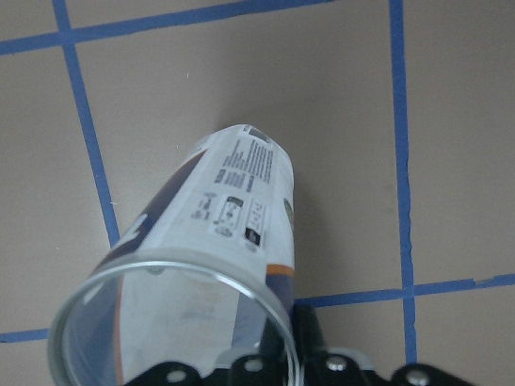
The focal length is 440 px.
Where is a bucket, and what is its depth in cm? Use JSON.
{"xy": [191, 289], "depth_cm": 21.5}
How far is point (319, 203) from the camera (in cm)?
35.5
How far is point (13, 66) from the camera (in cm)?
33.2
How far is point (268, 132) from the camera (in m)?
0.340
